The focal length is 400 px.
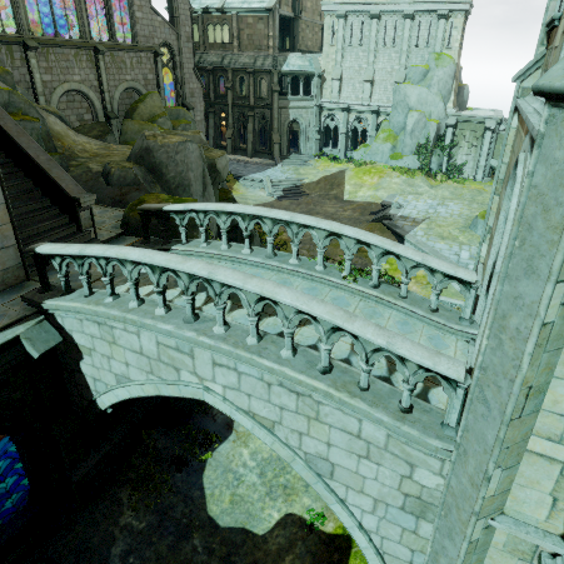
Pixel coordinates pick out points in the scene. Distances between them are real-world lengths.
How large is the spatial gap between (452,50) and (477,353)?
37616mm

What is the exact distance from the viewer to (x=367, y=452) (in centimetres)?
677

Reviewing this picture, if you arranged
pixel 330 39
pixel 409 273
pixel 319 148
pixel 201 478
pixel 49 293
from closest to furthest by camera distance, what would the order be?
pixel 409 273 < pixel 49 293 < pixel 201 478 < pixel 330 39 < pixel 319 148

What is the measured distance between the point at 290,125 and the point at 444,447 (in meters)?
41.1

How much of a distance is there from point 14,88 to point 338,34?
30129 millimetres

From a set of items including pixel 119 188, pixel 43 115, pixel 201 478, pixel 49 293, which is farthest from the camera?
pixel 43 115

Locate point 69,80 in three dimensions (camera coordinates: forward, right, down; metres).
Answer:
(26.56, -14.03, -13.50)

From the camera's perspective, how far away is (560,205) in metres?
3.37

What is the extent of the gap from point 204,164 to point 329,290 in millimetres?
11975

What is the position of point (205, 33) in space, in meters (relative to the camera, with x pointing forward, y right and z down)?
(41.59, -8.13, -27.00)

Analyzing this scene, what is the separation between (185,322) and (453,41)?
38.9 metres

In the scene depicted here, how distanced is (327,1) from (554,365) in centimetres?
4323

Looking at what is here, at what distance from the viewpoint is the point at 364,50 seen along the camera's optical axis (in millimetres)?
37515

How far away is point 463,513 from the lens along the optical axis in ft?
18.3

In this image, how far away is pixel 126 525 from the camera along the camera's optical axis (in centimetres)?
1128

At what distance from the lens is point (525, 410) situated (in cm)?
462

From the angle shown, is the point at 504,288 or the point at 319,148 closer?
the point at 504,288

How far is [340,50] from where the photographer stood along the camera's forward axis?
38.3 meters

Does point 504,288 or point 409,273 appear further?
point 409,273

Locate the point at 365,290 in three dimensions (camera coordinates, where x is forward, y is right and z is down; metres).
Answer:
(8.89, 1.91, 0.16)

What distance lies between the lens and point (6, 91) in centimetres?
1560

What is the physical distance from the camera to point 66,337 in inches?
376

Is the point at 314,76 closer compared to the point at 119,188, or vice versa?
the point at 119,188
